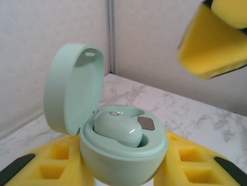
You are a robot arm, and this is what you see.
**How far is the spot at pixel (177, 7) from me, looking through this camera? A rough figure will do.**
597 millimeters

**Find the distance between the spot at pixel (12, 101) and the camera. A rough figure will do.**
499 millimeters

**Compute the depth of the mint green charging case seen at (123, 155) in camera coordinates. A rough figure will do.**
52 millimeters

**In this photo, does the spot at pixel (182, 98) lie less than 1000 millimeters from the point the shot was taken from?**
yes

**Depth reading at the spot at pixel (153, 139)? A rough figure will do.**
63 millimeters

